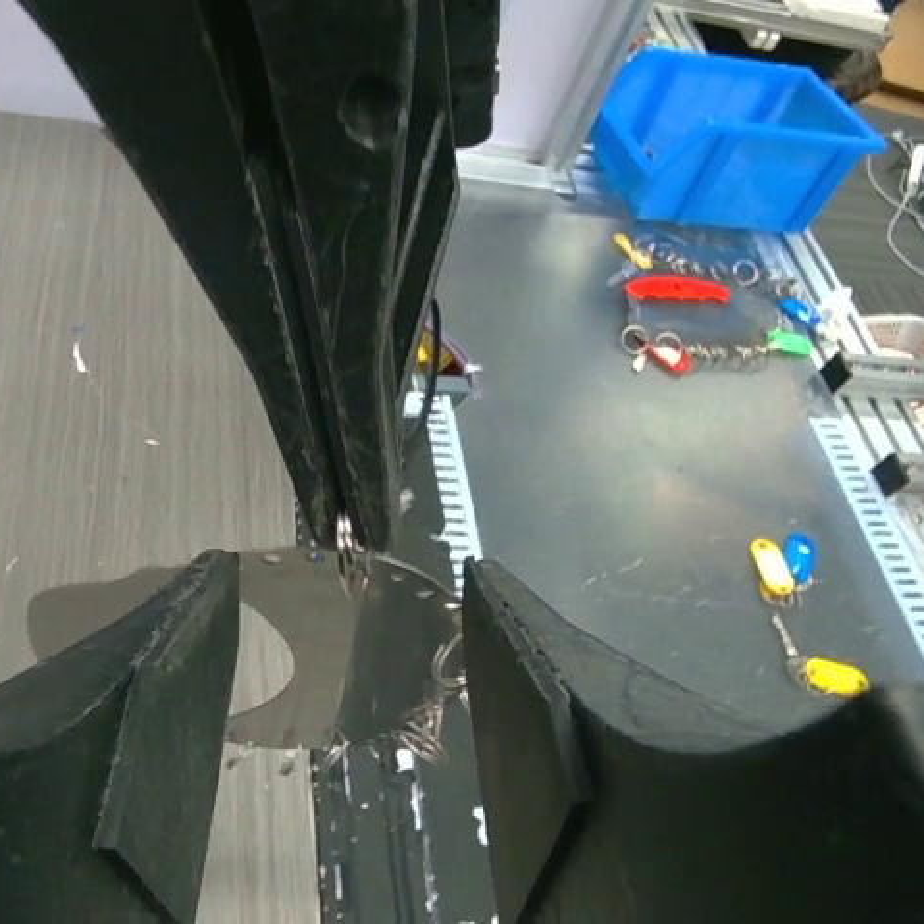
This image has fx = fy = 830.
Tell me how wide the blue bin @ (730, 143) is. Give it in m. 0.25 metres
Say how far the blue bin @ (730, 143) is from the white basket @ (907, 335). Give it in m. 1.17 metres
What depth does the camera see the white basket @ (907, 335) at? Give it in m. 1.67 metres
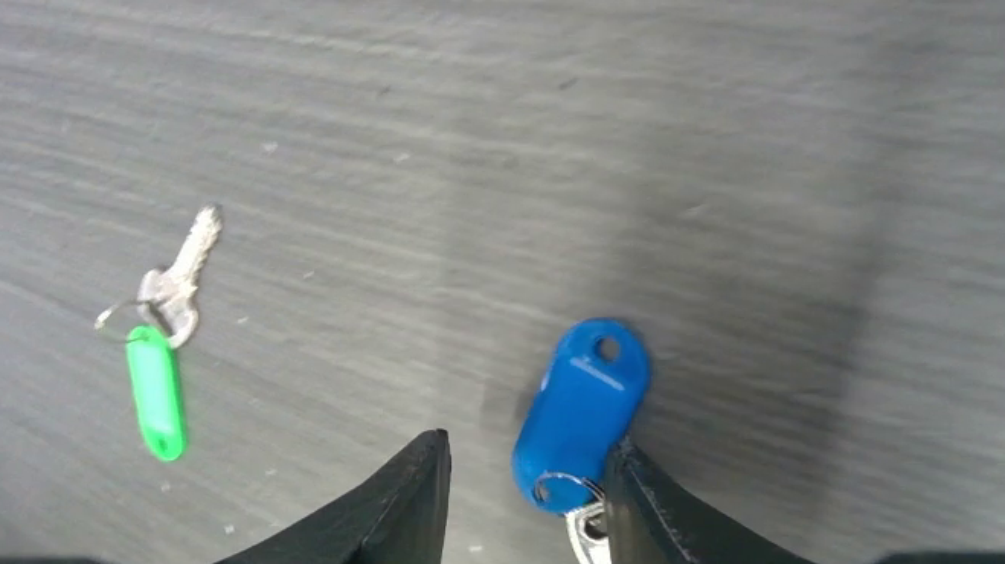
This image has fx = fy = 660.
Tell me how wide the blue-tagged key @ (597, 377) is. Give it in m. 0.02 metres
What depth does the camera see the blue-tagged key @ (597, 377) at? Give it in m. 0.14 metres
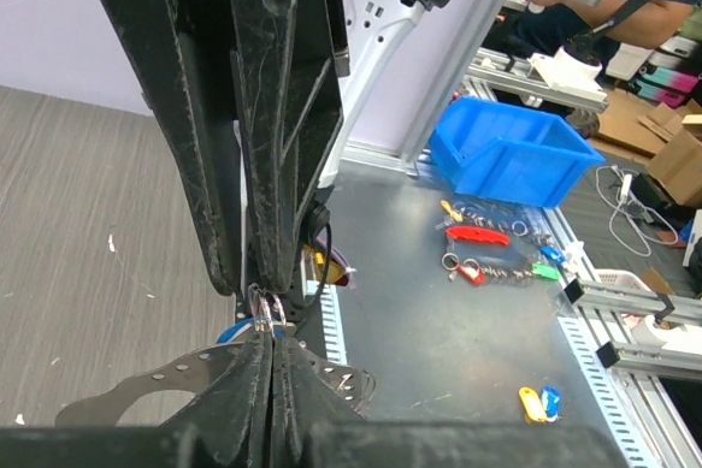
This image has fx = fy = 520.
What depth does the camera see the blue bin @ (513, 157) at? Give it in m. 0.83 metres
